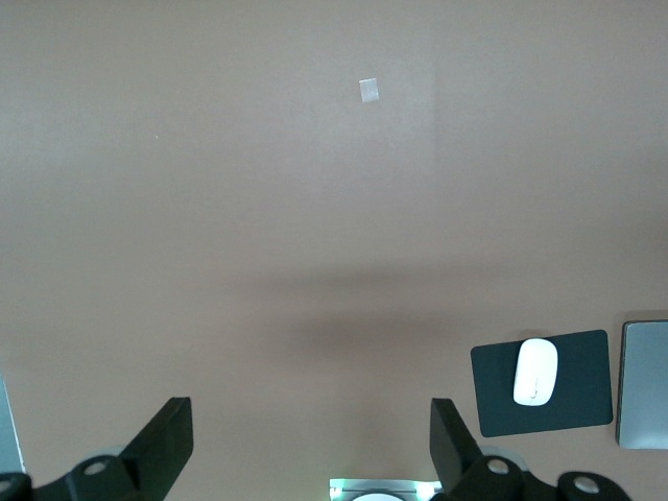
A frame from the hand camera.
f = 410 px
The straight-line distance between point x=291, y=360 and the mouse @ x=535, y=371 is 15.2 inches.
Comparing point x=445, y=166 and point x=358, y=431, the smaller distance from the camera belongs to point x=445, y=166.
Point x=166, y=406 has a depth from the camera of 5.6 inches.
